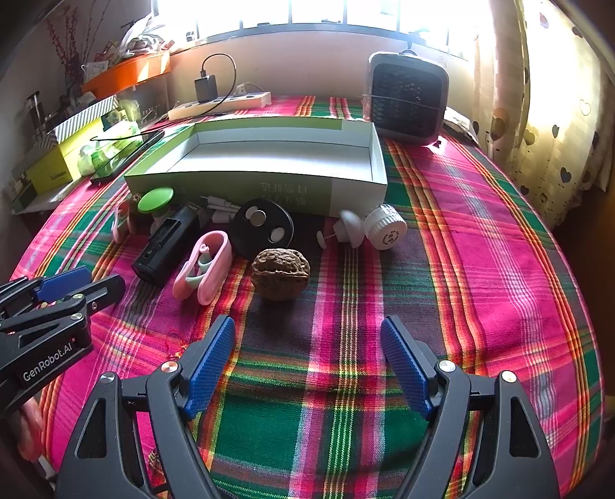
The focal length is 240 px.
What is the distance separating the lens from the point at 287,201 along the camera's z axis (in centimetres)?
17.5

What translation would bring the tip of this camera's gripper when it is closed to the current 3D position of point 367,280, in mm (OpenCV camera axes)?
(37, -23, 11)

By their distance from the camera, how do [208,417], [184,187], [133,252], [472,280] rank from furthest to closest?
[184,187]
[133,252]
[472,280]
[208,417]

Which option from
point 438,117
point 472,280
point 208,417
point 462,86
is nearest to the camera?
point 208,417

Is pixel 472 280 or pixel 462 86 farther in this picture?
pixel 462 86

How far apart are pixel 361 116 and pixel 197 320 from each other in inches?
16.92

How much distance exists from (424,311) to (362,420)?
72mm

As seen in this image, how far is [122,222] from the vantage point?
162 mm

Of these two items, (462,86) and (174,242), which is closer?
(174,242)

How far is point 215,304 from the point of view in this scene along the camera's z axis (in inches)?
5.09

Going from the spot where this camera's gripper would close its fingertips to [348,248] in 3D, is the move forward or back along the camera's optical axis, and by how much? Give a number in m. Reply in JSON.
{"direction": "forward", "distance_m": 0.028}

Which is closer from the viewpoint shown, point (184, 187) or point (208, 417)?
point (208, 417)

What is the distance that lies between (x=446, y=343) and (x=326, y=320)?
7.1cm

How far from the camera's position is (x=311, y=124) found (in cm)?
25.4

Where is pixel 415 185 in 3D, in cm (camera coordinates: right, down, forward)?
(11.0, -7.2, 21.1)

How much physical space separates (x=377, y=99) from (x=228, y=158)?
20.7 cm

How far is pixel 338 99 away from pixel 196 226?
1.682 feet

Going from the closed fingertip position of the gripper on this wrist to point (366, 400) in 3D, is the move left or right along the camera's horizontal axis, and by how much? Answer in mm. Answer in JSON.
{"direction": "right", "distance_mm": 28}

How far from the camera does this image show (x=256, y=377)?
102 millimetres

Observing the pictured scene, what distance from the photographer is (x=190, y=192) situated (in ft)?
0.603

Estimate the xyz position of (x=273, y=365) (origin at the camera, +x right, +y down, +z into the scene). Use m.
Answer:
(-0.016, 0.053, 0.106)

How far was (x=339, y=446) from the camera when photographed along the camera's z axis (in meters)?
0.079

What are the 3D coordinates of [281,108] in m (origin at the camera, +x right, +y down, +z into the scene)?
(-0.049, -0.307, 0.415)

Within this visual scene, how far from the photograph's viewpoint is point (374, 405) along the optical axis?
3.64 inches

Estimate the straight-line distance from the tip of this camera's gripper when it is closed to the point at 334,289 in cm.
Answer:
2.5

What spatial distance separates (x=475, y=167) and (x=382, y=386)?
1.082ft

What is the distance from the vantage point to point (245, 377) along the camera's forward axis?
0.333 feet
